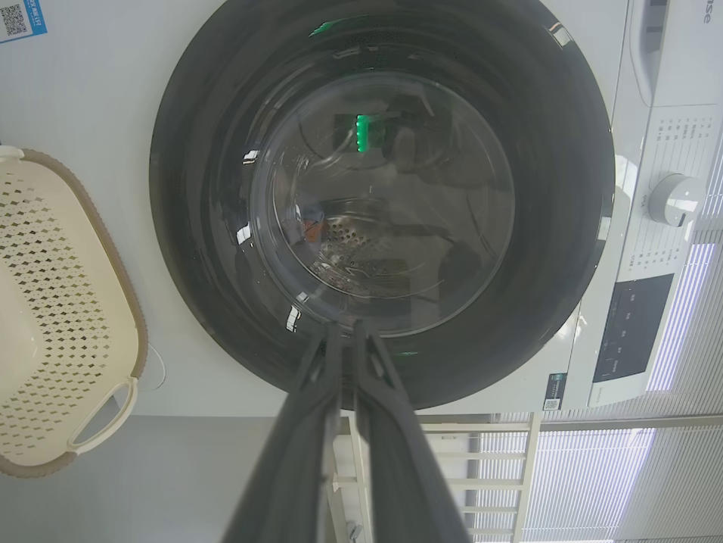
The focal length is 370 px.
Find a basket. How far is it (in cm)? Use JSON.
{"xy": [9, 326], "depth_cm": 43.9}
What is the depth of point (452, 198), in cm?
42.5
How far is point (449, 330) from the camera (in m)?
0.450
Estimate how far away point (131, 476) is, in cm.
64.0
